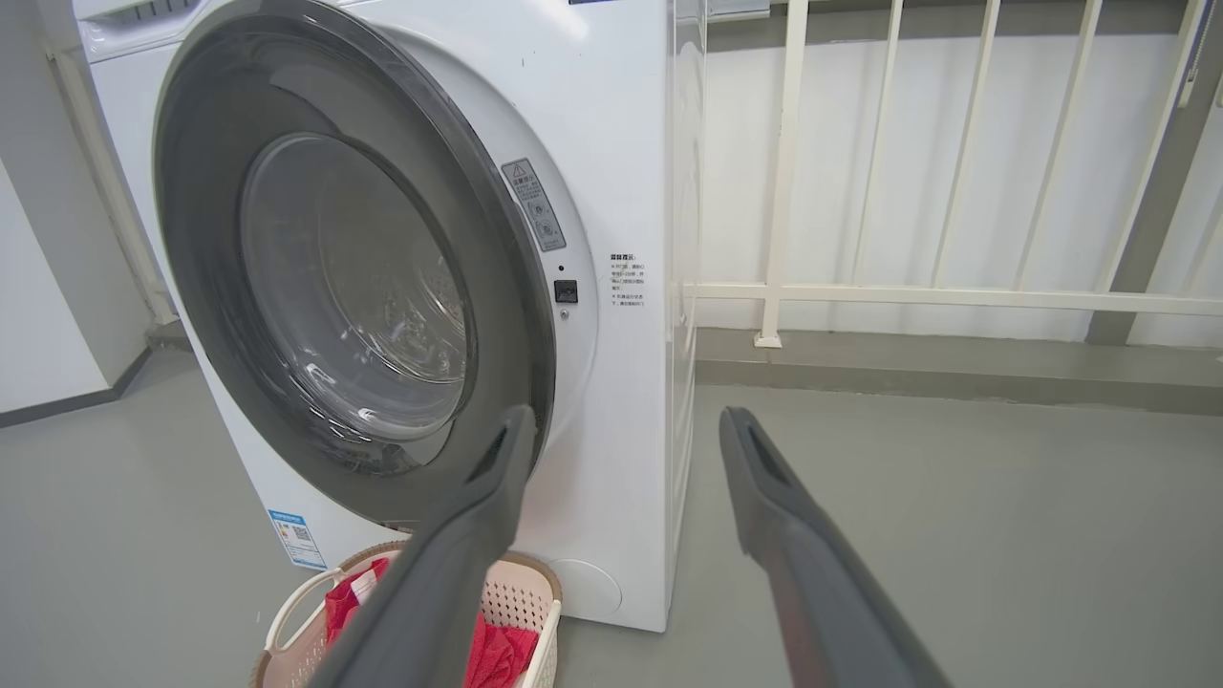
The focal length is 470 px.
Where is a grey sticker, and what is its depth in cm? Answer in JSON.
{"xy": [520, 173], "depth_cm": 41.6}
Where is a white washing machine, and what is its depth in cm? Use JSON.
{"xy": [409, 161], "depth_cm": 33.7}
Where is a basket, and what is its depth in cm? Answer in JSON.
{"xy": [520, 603], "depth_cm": 60.1}
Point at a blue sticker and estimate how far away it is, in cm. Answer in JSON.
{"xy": [290, 524], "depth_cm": 70.1}
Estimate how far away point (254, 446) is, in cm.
64.3
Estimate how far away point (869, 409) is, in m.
1.136
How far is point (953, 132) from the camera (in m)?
1.110
